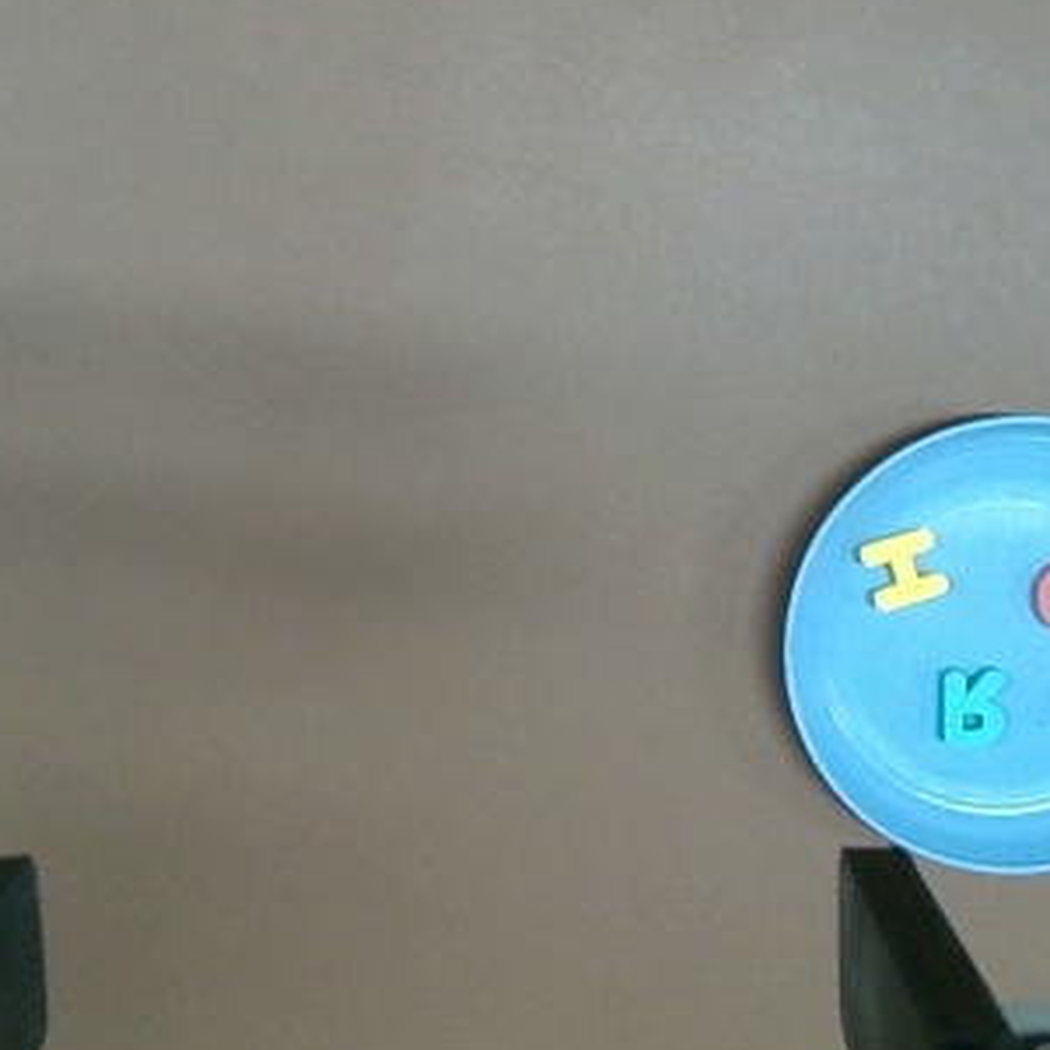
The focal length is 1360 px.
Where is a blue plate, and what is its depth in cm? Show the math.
Pixel: (1020, 652)
Endpoints: (1022, 418), (1022, 869)
Apparent size = 869 − 418 = 451 px
Real size ≈ 19.6 cm
Depth = focal length × real size ÷ apparent size = 1360 × 19.6 ÷ 451 = 59.1 cm
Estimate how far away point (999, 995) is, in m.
0.604
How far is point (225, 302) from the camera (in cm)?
58.8
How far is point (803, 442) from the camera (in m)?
0.584
